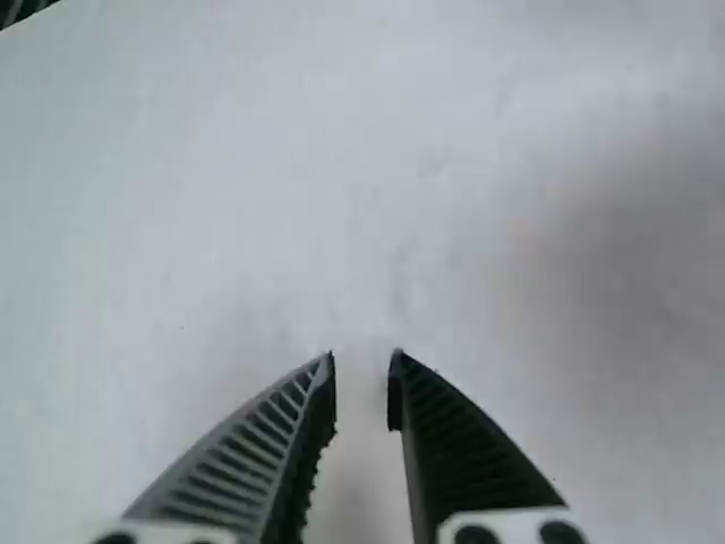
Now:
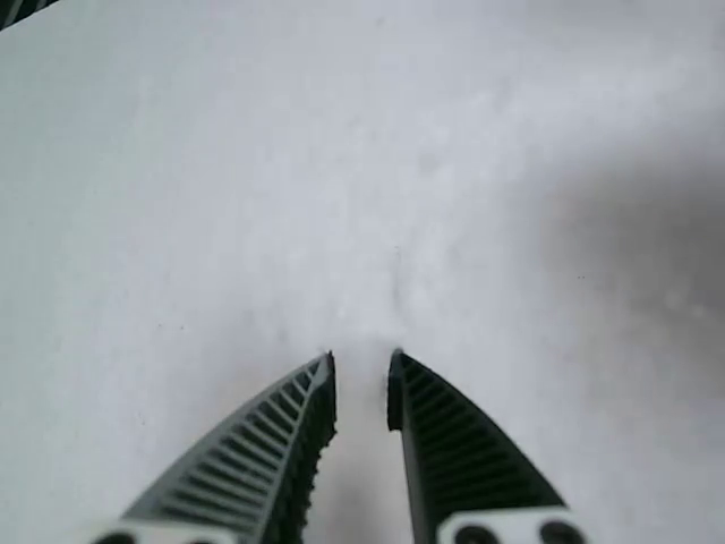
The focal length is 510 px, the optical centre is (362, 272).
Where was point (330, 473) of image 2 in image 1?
[330, 473]
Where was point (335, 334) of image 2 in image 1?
[335, 336]
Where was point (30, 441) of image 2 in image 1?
[29, 441]
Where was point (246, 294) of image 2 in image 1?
[246, 295]
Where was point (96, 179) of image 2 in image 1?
[96, 180]
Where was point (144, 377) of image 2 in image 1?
[144, 378]
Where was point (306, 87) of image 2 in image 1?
[306, 90]
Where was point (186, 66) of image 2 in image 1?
[186, 67]
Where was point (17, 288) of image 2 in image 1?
[16, 288]
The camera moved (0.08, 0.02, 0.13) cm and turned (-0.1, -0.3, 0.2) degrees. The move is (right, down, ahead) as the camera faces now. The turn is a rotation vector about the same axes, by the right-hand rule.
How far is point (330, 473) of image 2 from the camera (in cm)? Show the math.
Match in image 1: (330, 473)
Lens distortion: small
Corrected for the turn = (330, 473) rotated by (0.1, 0.3, -0.2) degrees = (333, 472)
Parallax in x = 333 − 330 = 3 px, too small to triangulate
Estimated depth ≈ 16.2 cm
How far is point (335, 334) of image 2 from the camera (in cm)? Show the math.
Match in image 1: (335, 336)
Lens distortion: small
Corrected for the turn = (335, 336) rotated by (0.1, 0.3, -0.2) degrees = (338, 335)
Parallax in x = 338 − 335 = 3 px, too small to triangulate
Estimated depth ≈ 18.0 cm
